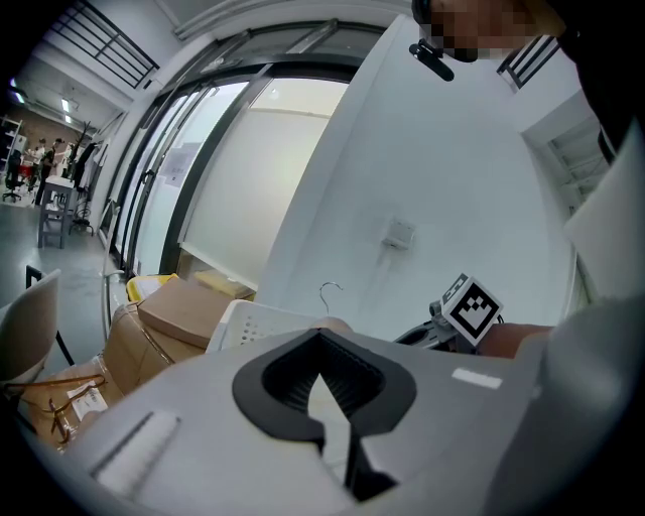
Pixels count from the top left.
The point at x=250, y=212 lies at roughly 90.0 cm from the camera.
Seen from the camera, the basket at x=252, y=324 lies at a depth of 27.3 cm.
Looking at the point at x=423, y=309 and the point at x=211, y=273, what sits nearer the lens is the point at x=423, y=309.
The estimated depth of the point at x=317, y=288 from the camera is 49.0 cm.
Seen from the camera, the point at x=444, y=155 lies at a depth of 44.6 cm.
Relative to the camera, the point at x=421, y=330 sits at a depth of 22.6 cm.
